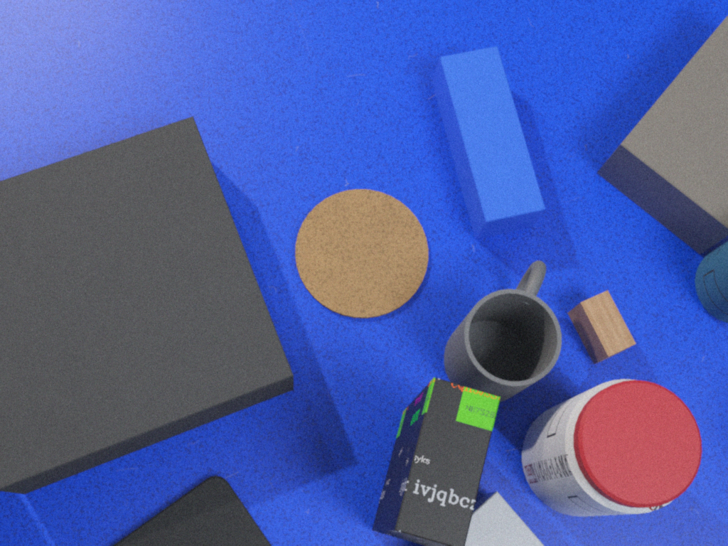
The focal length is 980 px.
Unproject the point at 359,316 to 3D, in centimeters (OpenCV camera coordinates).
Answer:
(-0.3, 3.2, 73.7)

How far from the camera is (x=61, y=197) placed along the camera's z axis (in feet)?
2.224

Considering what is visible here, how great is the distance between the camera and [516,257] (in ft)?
2.499

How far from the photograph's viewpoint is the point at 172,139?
2.277 ft

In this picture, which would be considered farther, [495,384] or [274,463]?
[274,463]

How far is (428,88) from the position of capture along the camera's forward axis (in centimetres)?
79.3

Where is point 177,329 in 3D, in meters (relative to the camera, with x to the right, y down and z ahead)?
(-0.125, 0.038, 0.660)

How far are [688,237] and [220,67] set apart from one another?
0.392m

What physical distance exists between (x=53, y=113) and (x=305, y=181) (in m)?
0.203

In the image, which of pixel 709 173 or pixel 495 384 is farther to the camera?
pixel 709 173

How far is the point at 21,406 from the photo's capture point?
64.0 cm

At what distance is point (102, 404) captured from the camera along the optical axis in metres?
0.644

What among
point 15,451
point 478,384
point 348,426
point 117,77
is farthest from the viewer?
point 117,77

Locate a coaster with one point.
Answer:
[361, 253]

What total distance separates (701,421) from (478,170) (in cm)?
25.3

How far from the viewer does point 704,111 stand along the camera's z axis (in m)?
0.736

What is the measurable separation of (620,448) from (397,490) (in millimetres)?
135

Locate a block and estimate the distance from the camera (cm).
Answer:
[487, 143], 73.5 cm

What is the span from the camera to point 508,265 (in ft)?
2.492
